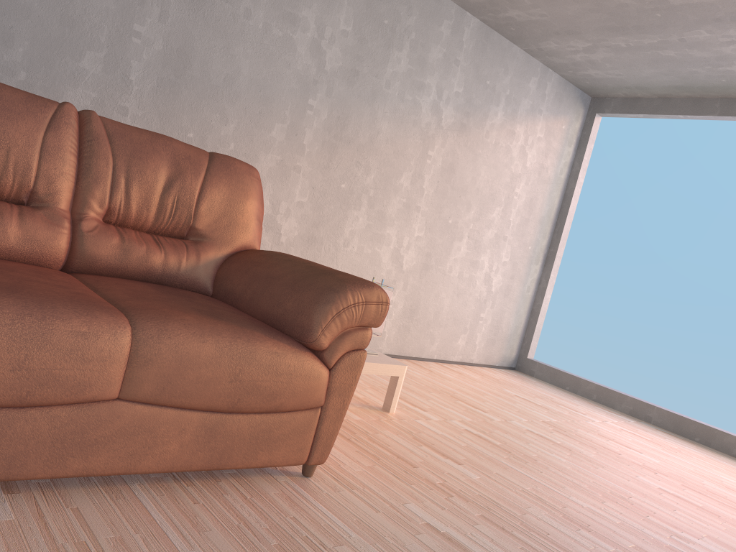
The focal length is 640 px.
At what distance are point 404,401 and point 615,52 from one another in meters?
2.87

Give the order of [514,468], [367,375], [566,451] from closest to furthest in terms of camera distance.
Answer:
[514,468], [566,451], [367,375]

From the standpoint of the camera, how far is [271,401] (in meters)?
1.82

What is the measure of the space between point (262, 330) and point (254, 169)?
0.95 m

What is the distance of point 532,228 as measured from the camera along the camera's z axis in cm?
539

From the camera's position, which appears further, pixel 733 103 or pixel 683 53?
pixel 733 103

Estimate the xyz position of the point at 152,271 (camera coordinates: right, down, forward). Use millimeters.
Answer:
(-721, -16, 2134)

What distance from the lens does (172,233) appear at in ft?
7.58

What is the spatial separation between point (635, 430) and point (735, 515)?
4.73ft

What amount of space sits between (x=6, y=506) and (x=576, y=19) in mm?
4005

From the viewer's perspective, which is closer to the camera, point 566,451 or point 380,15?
point 566,451

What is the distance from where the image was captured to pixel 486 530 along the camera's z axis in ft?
6.53

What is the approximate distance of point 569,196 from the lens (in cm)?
554

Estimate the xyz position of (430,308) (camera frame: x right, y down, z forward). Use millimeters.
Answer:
(467, 246, 4787)

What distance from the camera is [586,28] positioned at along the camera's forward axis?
13.6 feet

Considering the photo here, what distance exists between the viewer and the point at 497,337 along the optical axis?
17.7 ft

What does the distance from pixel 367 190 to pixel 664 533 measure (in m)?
2.59

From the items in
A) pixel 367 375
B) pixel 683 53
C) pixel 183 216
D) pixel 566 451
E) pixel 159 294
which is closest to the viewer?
pixel 159 294

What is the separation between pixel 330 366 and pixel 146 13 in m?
2.11

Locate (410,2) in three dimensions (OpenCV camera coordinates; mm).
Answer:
(267, -1739, 4053)

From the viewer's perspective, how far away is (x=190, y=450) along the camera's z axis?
5.59 feet

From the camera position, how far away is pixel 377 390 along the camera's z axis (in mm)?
3477

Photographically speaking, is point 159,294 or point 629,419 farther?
point 629,419
